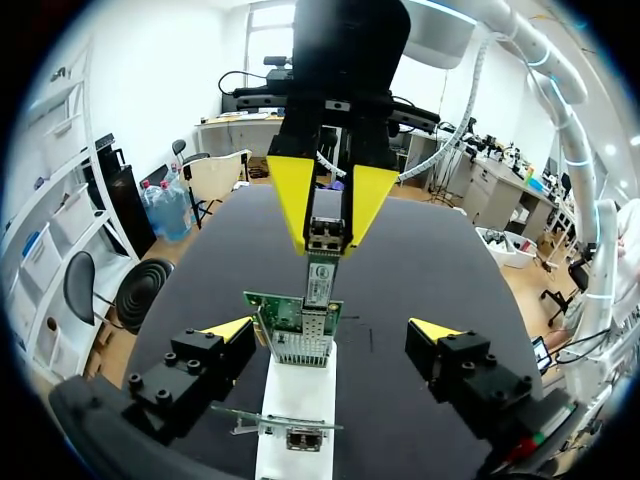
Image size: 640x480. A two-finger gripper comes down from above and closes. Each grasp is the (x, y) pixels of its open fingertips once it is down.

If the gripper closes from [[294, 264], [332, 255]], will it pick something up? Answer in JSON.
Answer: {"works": false, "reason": "too_narrow"}

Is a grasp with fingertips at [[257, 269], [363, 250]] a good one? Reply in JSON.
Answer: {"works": true}

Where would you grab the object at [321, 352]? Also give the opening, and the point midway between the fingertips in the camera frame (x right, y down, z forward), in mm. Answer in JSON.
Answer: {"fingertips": [[272, 233], [340, 325]], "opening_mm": 82, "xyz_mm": [-18, 16, 121]}

